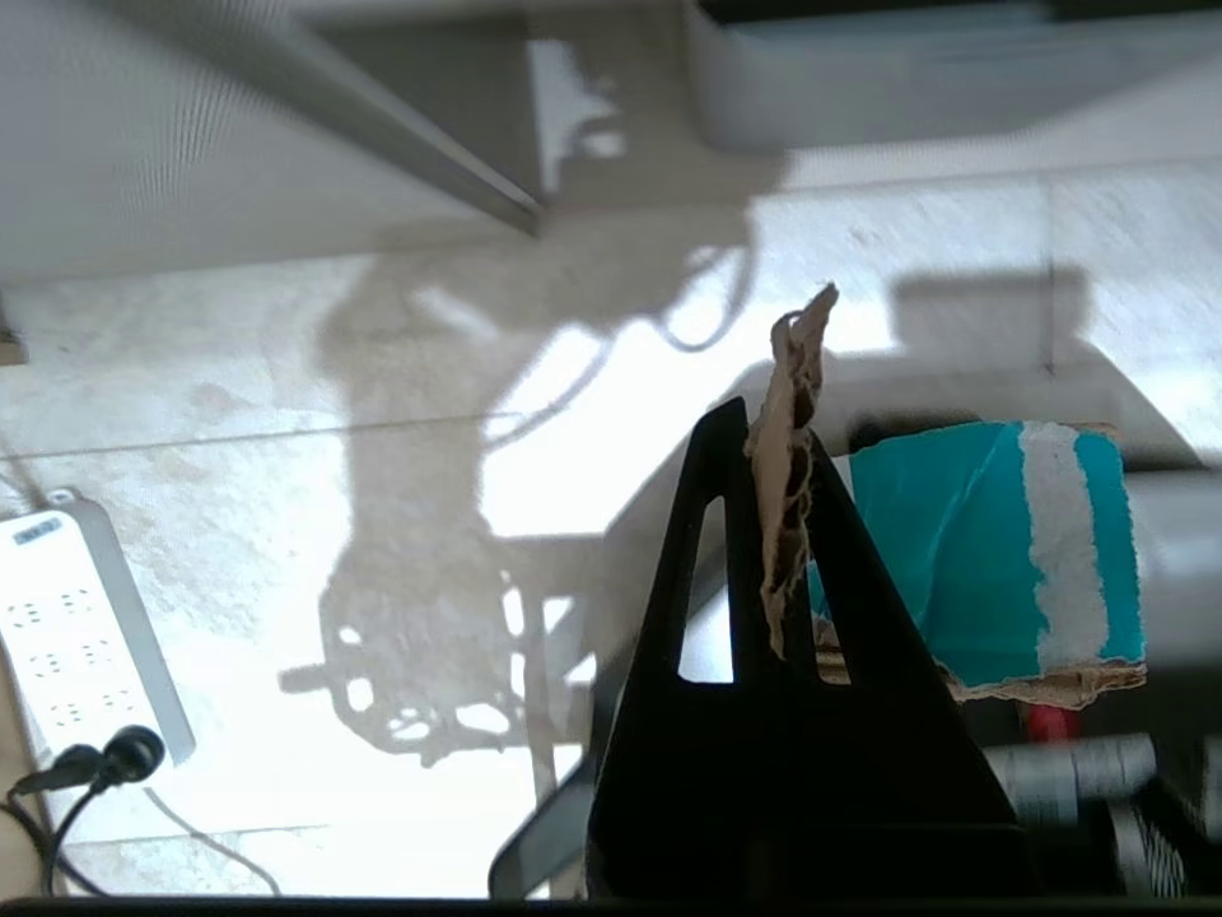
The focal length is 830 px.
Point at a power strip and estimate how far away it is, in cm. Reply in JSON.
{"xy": [96, 685], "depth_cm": 70.0}
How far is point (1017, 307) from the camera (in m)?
0.64
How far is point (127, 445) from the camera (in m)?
0.66
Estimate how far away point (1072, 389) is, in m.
0.66
